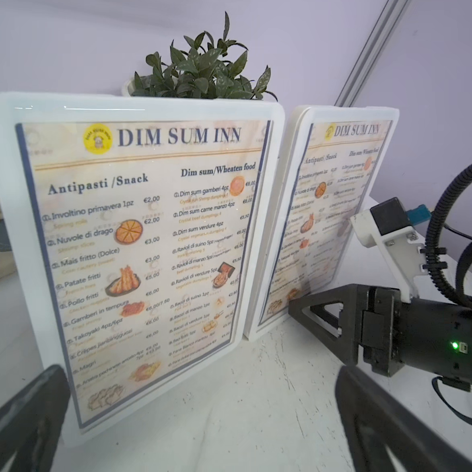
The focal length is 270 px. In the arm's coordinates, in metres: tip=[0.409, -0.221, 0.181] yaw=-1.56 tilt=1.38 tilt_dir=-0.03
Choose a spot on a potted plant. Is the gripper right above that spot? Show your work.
Potted plant: pixel (200, 75)
Spot straight below the gripper: below the picture
Gap right in the picture ~ -0.015 m
Gap up in the picture ~ 0.266 m
Picture right, in the arm's axes = (cos(yaw), sin(yaw)) = (cos(-1.56), sin(-1.56)) = (0.011, -1.000)
Picture up, in the arm's axes = (-sin(yaw), cos(yaw)) = (1.000, 0.011)
Move = gap right * picture right + gap up * picture up = -0.015 * (0.011, -1.000) + 0.266 * (1.000, 0.011) = (0.266, 0.018) m
New position = tip + move = (0.409, -0.221) + (0.266, 0.018) = (0.675, -0.203) m
Length of the move = sqrt(0.266**2 + 0.018**2) = 0.267 m
Lined up (within 0.02 m)? 0.267 >= 0.02, so no
